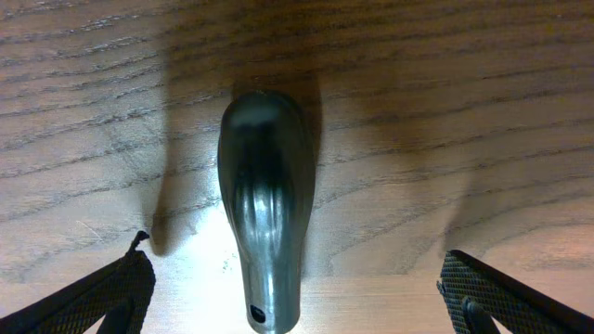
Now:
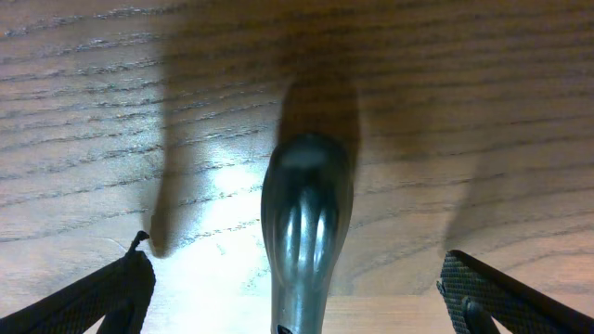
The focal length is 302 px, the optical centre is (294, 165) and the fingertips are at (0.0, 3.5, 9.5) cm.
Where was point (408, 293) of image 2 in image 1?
[392, 273]
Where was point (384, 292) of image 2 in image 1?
[366, 272]
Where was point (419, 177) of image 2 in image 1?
[391, 143]
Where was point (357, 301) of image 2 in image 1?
[339, 283]
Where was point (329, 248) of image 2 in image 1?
[289, 215]
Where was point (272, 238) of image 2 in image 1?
[229, 207]
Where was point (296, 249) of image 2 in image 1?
[253, 218]
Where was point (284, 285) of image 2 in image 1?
[248, 260]
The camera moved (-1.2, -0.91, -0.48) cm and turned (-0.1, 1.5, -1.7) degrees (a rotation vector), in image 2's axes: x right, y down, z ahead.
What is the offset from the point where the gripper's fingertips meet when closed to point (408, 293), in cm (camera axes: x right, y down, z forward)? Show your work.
Same point in image 1: (392, 273)
Lens distortion: small
Without the rotation = (392, 273) rotated by (0.1, -1.5, 1.7) degrees = (380, 274)
Disparity in x = 380 − 408 = -28 px
Pixels from centre = 380 − 294 = 86 px
Depth = (focal length × move right − pixels from centre × move ahead) ÷ disparity = (302 × (-1.2) − 86 × (-0.48)) ÷ (-28) = (-362.4 − (-41.28)) ÷ (-28) = -321.12 ÷ (-28) = 11.5 cm
Right of the camera = (x − centre x) × depth ÷ focal length = (408 − 294) × 11.5 ÷ 302 = 4.3 cm
Down from the camera = (y − centre y) × depth ÷ focal length = (293 − 165) × 11.5 ÷ 302 = 4.9 cm
Offset = (right, down, depth) − fingertips = (4.3, 4.9, 11.5) − (0.0, 3.5, 9.5) = (4.3, 1.4, 2.0) cm
Is that point where the fingertips would close? no
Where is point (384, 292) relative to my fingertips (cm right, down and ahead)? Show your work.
Same point in image 1: (366, 272)
Lens distortion: small
Without the rotation = (366, 272) rotated by (0.1, -1.5, 1.7) degrees = (354, 273)
Disparity in x = 354 − 384 = -30 px
Pixels from centre = 354 − 294 = 60 px
Depth = (focal length × move right − pixels from centre × move ahead) ÷ disparity = (302 × (-1.2) − 60 × (-0.48)) ÷ (-30) = (-362.4 − (-28.8)) ÷ (-30) = -333.6 ÷ (-30) = 11.1 cm
Right of the camera = (x − centre x) × depth ÷ focal length = (384 − 294) × 11.1 ÷ 302 = 3.3 cm
Down from the camera = (y − centre y) × depth ÷ focal length = (292 − 165) × 11.1 ÷ 302 = 4.7 cm
Offset = (right, down, depth) − fingertips = (3.3, 4.7, 11.1) − (0.0, 3.5, 9.5) = (3.3, 1.2, 1.6) cm
Is that point where the fingertips would close? maybe
